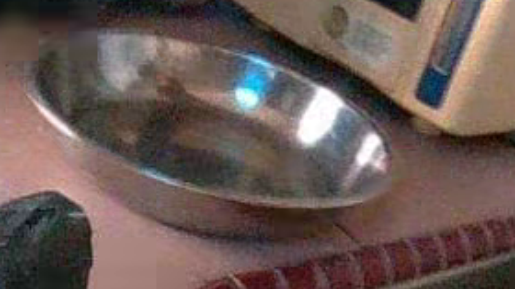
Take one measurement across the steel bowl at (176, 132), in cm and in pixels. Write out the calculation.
True size ≈ 14.6 cm
Edges: (38, 106), (388, 174)
Size in pixels = √((388 - 38)² + (174 - 106)²) = 357 px
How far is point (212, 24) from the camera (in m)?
0.500
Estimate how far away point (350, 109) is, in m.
0.361
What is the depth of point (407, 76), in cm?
40.4
